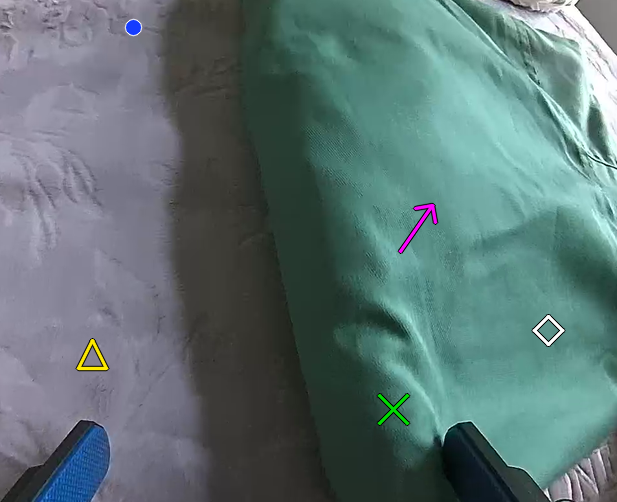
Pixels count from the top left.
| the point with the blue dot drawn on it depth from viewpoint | 19.0 centimetres |
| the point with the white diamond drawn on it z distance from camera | 15.5 centimetres |
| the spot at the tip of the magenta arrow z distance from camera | 14.1 centimetres |
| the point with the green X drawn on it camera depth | 10.2 centimetres |
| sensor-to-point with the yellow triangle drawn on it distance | 11.7 centimetres |
